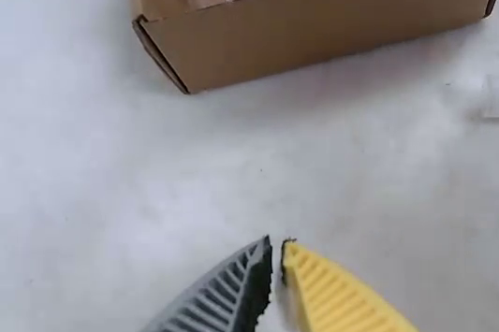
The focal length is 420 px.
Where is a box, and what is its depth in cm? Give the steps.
Location: (319, 9)
Edge pixels: (132, 18), (480, 18)
Size in pixels = 480 - 132 = 348 px
Physical size: about 15.7 cm
Depth = focal length * physical size / size in pixels = 420 * 15.7 / 348 = 18.9 cm
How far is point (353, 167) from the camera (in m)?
0.188
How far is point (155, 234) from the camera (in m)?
0.190
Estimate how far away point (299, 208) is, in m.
0.184
